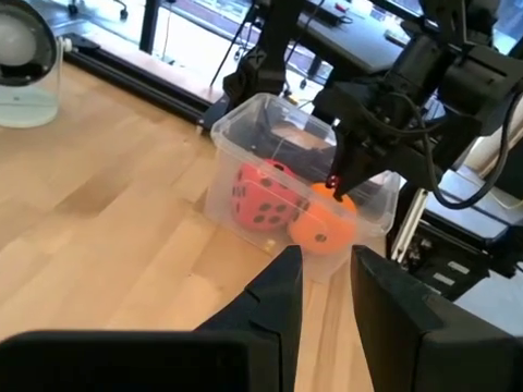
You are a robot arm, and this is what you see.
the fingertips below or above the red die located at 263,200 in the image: Below
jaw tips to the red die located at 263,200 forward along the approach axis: 36 cm
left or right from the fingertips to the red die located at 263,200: Left
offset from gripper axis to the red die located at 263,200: Left by 5 cm, down by 11 cm
